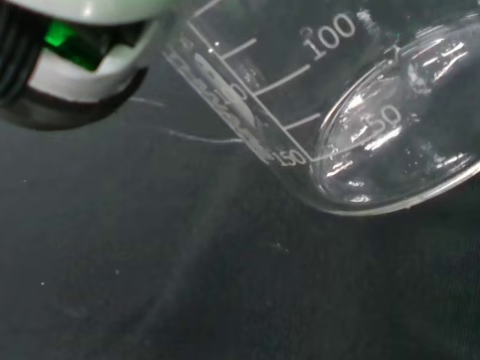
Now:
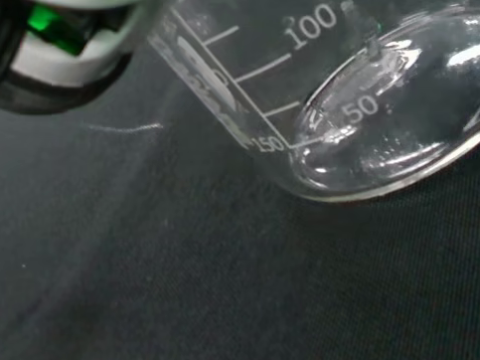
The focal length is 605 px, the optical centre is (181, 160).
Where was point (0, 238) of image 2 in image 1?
[83, 238]
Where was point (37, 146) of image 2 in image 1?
[108, 145]
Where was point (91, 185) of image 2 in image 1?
[182, 195]
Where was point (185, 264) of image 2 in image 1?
[310, 293]
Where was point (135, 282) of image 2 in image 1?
[254, 306]
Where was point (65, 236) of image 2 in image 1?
[160, 246]
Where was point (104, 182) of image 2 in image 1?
[197, 193]
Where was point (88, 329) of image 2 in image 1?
[207, 348]
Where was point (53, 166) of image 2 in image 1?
[132, 169]
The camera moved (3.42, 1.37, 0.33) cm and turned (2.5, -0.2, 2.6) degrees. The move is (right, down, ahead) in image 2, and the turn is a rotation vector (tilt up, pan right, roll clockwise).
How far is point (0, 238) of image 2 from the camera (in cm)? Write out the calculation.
Match in image 1: (83, 238)
Lens distortion: small
Without the rotation = (83, 238) rotated by (-2.5, 0.2, -2.6) degrees = (89, 269)
Parallax in x = 89 - 0 = 89 px
Pixels from centre = 89 - 181 = -92 px
Depth = (focal length * move right - pixels from centre * move ahead) / parallax = (605 * 3.42 - (-92) * 0.33) / 89 = (2069.1 - (-30.36)) / 89 = 2099.46 / 89 = 23.6 cm
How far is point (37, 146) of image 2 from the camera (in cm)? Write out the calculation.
Match in image 1: (108, 145)
Lens distortion: small
Without the rotation = (108, 145) rotated by (-2.5, 0.2, -2.6) degrees = (110, 175)
Parallax in x = 110 - 37 = 73 px
Pixels from centre = 110 - 181 = -71 px
Depth = (focal length * move right - pixels from centre * move ahead) / parallax = (605 * 3.42 - (-71) * 0.33) / 73 = (2069.1 - (-23.43)) / 73 = 2092.53 / 73 = 28.7 cm
